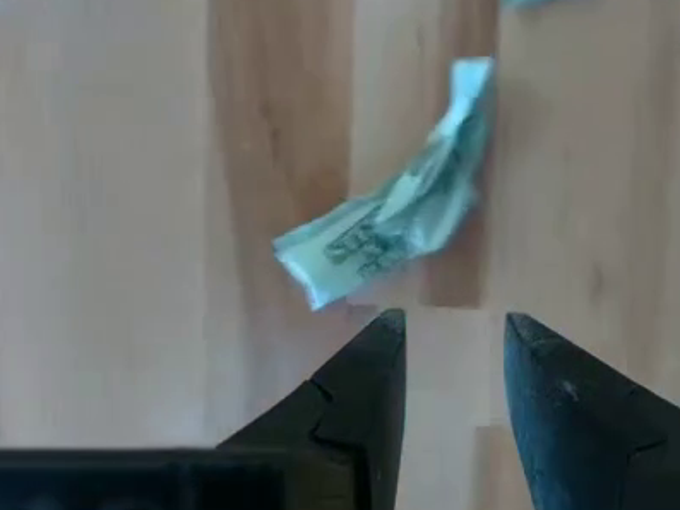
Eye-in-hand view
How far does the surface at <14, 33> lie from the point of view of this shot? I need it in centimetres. 17.6 centimetres
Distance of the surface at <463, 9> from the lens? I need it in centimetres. 16.6 centimetres
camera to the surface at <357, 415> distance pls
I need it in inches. 2.6 inches
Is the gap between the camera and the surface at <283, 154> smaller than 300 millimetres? yes
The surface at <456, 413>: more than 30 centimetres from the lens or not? no
